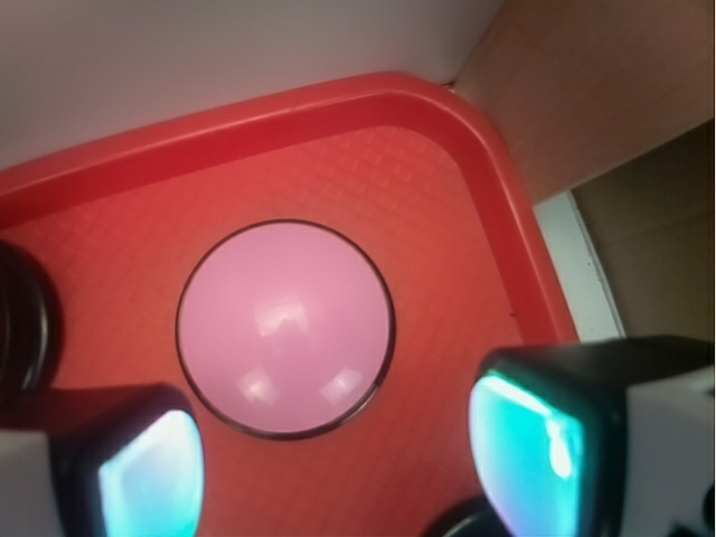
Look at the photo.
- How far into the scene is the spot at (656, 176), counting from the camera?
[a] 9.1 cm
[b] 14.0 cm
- [b]
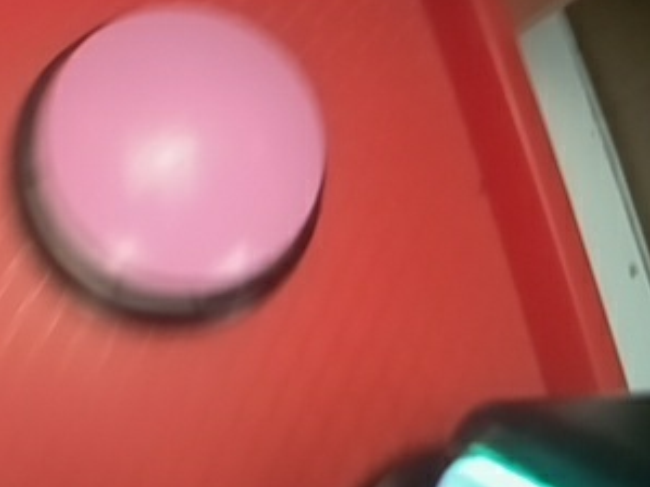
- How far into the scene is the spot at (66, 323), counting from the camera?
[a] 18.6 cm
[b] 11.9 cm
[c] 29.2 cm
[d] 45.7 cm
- [a]
